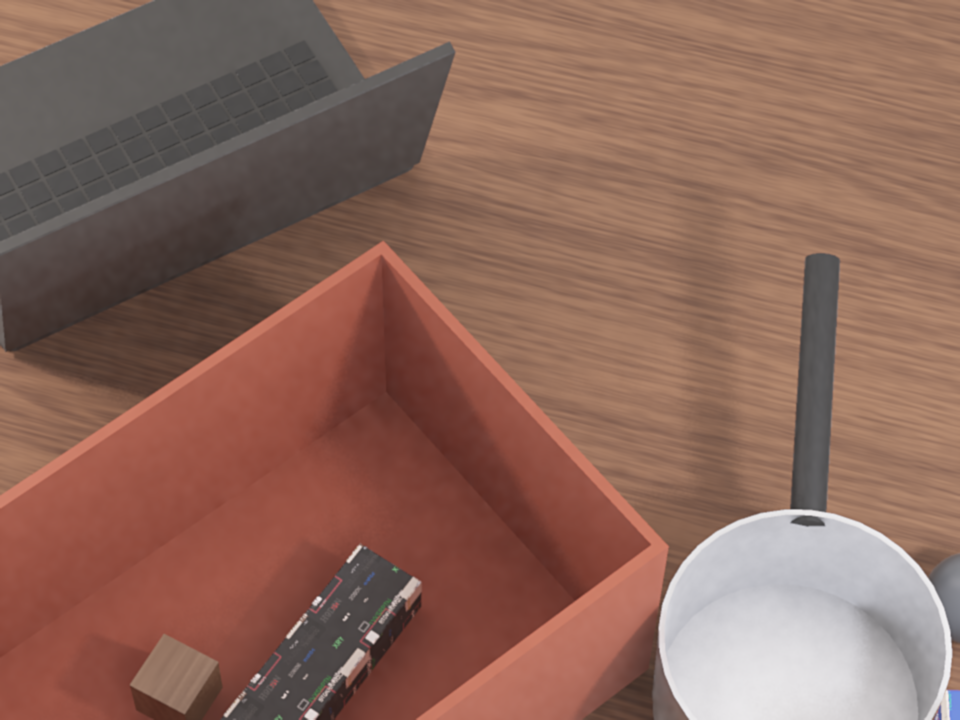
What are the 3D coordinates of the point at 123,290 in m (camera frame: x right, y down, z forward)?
(-0.233, -0.045, 1.782)

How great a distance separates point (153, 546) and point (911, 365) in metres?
0.507

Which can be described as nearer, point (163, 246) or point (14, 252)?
point (14, 252)

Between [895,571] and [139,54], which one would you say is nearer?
[895,571]

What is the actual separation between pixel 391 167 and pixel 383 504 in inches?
9.58

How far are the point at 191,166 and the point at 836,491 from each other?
46.1 cm

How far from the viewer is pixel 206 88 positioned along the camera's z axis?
1.878 m

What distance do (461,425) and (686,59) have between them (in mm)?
372

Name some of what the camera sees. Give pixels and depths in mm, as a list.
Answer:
- block (176, 682): 1625 mm

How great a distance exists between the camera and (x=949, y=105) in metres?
1.894

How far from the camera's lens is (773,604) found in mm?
1697

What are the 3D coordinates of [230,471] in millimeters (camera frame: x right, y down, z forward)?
(-156, 70, 1701)

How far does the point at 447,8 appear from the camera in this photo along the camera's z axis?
6.335 feet

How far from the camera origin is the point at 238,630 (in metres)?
1.684

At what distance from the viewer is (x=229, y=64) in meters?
1.889

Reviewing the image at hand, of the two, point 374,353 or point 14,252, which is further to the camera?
point 374,353

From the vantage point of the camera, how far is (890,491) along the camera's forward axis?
1742mm

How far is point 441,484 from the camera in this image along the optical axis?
1737 millimetres
